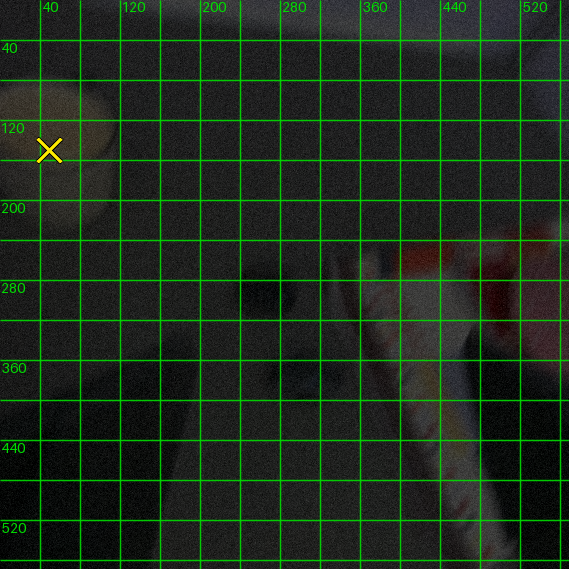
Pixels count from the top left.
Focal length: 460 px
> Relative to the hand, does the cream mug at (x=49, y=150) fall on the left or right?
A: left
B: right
A: left
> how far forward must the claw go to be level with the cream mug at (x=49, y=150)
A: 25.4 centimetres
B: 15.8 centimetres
A: 25.4 centimetres
